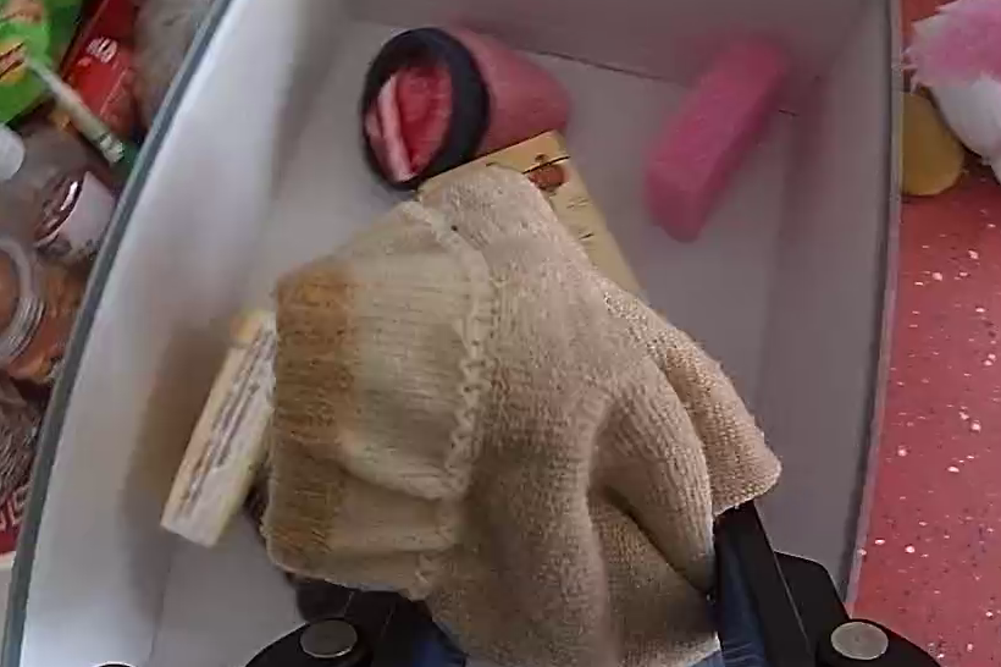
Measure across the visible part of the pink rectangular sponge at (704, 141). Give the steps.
Physical size: about 8.3 cm
Endpoints: (654, 222), (770, 38)
Size in the image = sqrt((770 - 654)^2 + (222 - 38)^2) = 218 px
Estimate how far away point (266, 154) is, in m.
0.259
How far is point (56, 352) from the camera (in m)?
0.390
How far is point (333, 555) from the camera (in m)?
0.073
